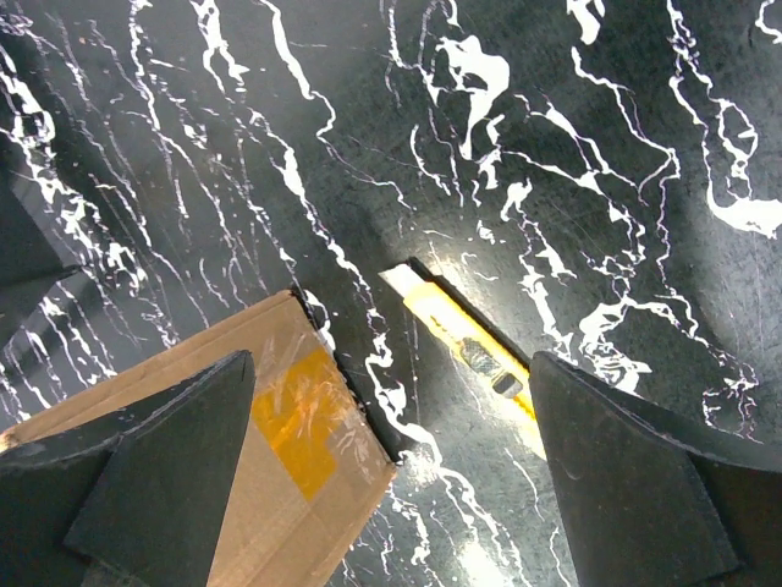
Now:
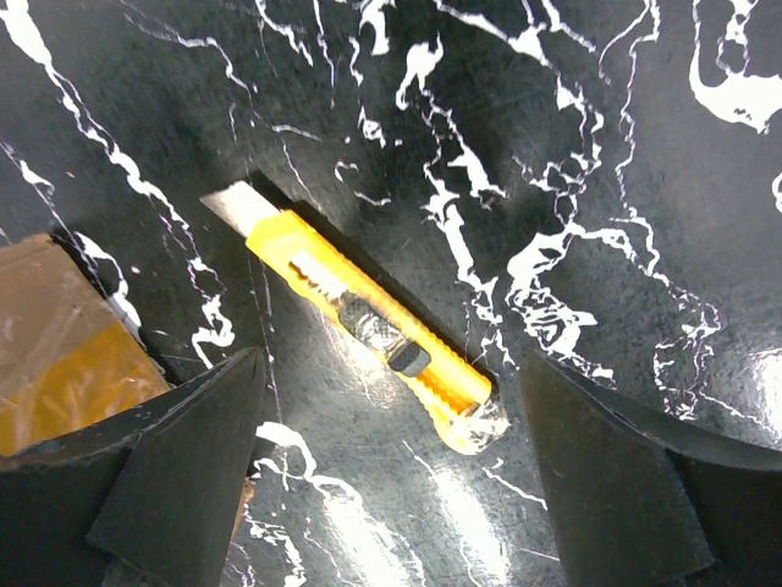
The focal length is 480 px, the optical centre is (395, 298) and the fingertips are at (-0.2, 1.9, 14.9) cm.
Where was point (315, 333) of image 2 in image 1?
[445, 363]
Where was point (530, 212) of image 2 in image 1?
[595, 288]
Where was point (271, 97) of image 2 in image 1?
[424, 213]
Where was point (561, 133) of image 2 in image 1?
[614, 237]
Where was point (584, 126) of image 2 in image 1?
[631, 232]
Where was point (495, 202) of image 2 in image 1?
[569, 281]
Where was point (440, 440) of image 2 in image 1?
[533, 450]
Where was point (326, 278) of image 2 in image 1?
[453, 326]
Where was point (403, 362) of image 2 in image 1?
[503, 387]
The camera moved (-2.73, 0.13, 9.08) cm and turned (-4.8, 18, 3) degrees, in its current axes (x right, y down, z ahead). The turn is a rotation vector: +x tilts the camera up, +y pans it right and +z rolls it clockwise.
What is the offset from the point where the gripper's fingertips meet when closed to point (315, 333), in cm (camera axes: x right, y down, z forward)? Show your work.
Same point in image 1: (445, 363)
Lens distortion: small
Corrected for the turn = (445, 363) rotated by (4.8, -18, -3) degrees = (295, 324)
Shift in x = 295 − 315 = -20 px
Pixels from centre = 295 − 395 = -100 px
Depth = (focal length × move right − pixels from centre × move ahead) / shift = (480 × (-2.73) − (-100) × 9.08) / (-20) = (-1310.4 − (-908)) / (-20) = -402.4 / (-20) = 20.1 cm
Right of the camera = (x − centre x) × depth / focal length = (315 − 395) × 20.1 / 480 = -3.4 cm
Down from the camera = (y − centre y) × depth / focal length = (333 − 298) × 20.1 / 480 = 1.5 cm
From the fingertips = (right, down, depth) − fingertips = (-3.4, 1.5, 20.1) − (-0.2, 1.9, 14.9) = (-3.2, -0.4, 5.2) cm
Between the fingers? no
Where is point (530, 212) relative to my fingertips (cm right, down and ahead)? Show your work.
Same point in image 1: (595, 288)
Lens distortion: small
Corrected for the turn = (595, 288) rotated by (4.8, -18, -3) degrees = (433, 244)
Shift in x = 433 − 530 = -97 px
Pixels from centre = 433 − 395 = 38 px
Depth = (focal length × move right − pixels from centre × move ahead) / shift = (480 × (-2.73) − 38 × 9.08) / (-97) = (-1310.4 − 345.04) / (-97) = -1655.44 / (-97) = 17.1 cm
Right of the camera = (x − centre x) × depth / focal length = (530 − 395) × 17.1 / 480 = 4.8 cm
Down from the camera = (y − centre y) × depth / focal length = (212 − 298) × 17.1 / 480 = -3.1 cm
From the fingertips = (right, down, depth) − fingertips = (4.8, -3.1, 17.1) − (-0.2, 1.9, 14.9) = (5.0, -5.0, 2.2) cm
Between the fingers? no
